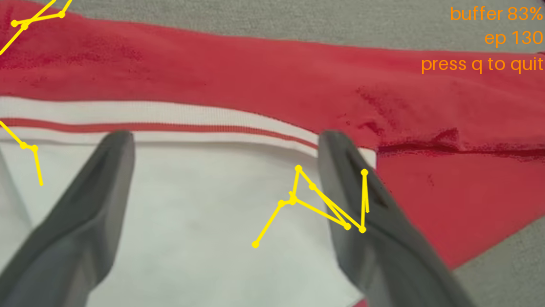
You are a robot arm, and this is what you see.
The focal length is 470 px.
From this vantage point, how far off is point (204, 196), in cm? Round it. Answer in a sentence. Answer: The camera is 19 cm from point (204, 196).
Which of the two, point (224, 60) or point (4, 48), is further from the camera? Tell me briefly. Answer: Farther: point (224, 60)
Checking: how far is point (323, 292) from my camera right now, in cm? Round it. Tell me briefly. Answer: Depth: 19 cm.
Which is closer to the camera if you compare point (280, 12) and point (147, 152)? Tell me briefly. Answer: Looks like point (147, 152).
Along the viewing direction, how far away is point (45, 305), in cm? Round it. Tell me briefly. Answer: Around 7 cm.
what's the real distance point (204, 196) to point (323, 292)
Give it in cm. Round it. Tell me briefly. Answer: About 6 cm, straight-line.
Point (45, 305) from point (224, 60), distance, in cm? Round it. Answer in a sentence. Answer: It comes to 16 cm.
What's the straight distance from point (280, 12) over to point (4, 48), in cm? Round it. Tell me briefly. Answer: Around 17 cm, point to point.
